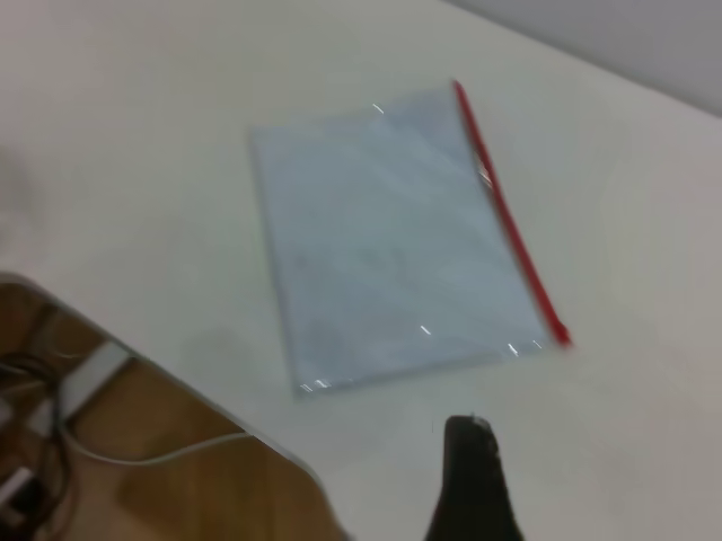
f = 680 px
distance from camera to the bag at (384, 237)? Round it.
0.64 metres.
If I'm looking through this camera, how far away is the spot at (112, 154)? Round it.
0.69 metres.
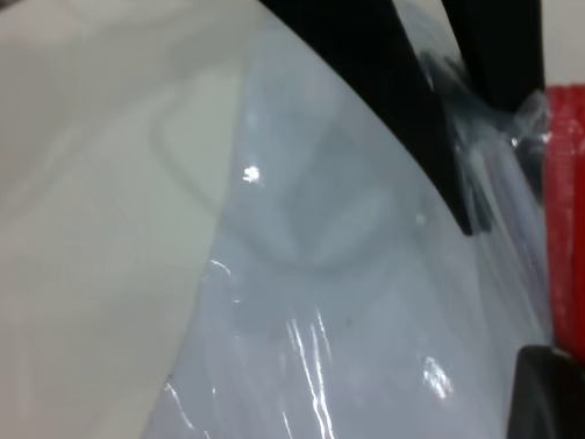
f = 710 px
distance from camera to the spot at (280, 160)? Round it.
0.31 metres.
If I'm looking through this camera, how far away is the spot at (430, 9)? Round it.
0.31 metres.
